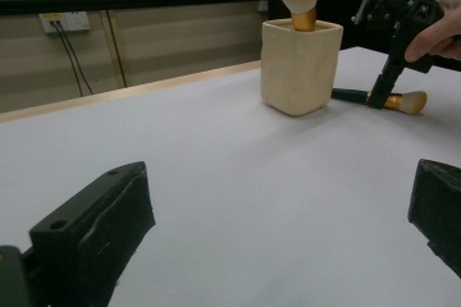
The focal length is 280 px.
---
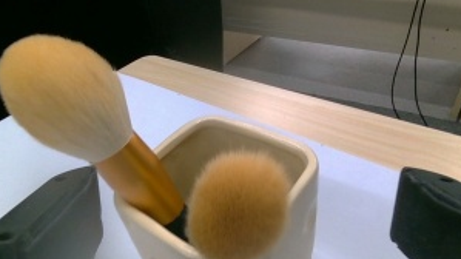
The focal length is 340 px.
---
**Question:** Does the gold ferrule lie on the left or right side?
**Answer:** left

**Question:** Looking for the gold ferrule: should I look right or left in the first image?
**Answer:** right

